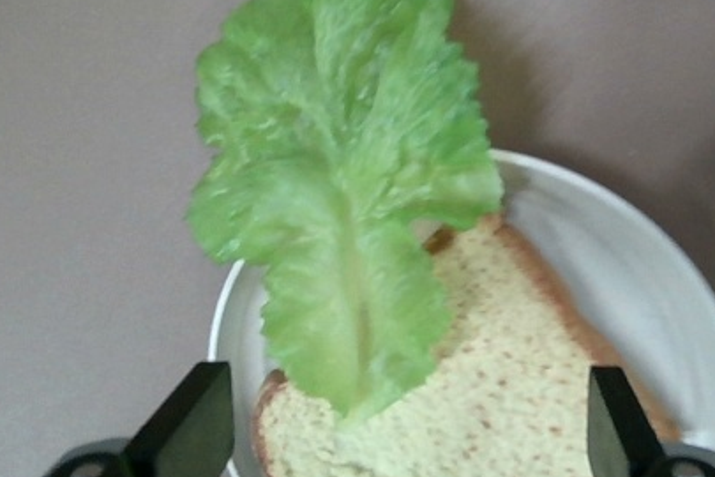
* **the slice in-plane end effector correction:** Right 1 inch, down 2 inches.
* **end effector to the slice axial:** 3 inches.
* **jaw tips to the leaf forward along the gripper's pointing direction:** 2 inches.
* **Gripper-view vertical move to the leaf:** Up.
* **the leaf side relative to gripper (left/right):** Left.
